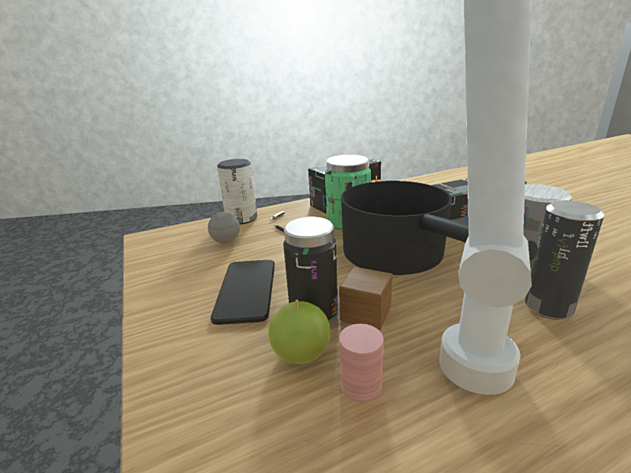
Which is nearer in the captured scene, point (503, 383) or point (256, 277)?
point (503, 383)

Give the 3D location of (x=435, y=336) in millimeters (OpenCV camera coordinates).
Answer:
(138, 114, 420)

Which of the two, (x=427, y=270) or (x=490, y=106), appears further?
(x=427, y=270)

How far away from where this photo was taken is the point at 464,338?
0.348 m

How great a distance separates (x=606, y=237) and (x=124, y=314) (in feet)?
2.511

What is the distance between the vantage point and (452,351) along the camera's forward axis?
350mm

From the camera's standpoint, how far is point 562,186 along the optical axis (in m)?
0.867

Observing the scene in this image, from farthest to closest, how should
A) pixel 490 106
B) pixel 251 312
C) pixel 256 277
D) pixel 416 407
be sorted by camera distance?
pixel 256 277
pixel 251 312
pixel 416 407
pixel 490 106

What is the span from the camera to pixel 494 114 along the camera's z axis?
0.845 feet

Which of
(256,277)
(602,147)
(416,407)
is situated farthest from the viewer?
(602,147)

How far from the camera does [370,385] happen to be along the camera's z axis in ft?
1.099

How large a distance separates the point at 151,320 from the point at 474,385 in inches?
15.11

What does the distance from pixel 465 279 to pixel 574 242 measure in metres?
0.174

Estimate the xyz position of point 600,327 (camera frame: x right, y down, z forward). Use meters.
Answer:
(0.327, 0.104, 0.420)

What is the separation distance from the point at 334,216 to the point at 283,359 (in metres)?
0.364

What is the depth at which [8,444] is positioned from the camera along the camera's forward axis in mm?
1140

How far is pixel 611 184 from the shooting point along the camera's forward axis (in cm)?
86.5

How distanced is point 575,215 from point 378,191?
12.73 inches

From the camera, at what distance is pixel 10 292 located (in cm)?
196.2

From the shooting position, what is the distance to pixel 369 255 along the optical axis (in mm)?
546

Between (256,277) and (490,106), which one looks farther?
(256,277)

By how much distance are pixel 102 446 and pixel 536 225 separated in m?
1.309

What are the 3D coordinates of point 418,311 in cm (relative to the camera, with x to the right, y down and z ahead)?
(13.0, 9.5, 46.2)
